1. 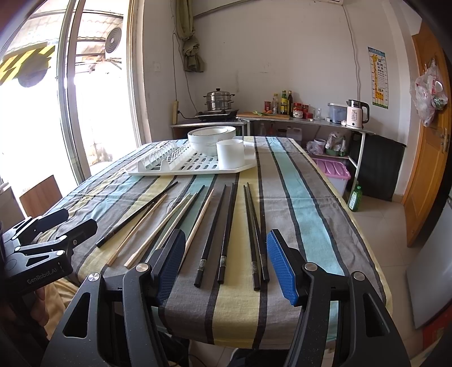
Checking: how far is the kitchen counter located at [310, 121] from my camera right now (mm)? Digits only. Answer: 1236
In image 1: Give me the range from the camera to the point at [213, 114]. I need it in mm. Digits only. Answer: 1436
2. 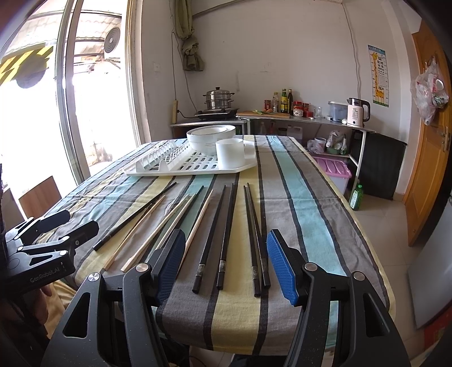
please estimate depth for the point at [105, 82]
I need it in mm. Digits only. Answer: 2012
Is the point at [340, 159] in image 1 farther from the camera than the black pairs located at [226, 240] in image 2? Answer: yes
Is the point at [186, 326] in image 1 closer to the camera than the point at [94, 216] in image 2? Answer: yes
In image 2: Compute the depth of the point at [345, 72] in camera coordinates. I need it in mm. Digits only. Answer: 1124
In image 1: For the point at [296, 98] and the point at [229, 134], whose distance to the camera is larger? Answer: point at [296, 98]
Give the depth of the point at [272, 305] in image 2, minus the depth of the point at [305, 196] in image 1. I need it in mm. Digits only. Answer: -175
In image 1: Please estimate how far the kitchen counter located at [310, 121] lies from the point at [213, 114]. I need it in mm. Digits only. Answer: 837
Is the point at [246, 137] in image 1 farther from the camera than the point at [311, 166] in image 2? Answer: yes
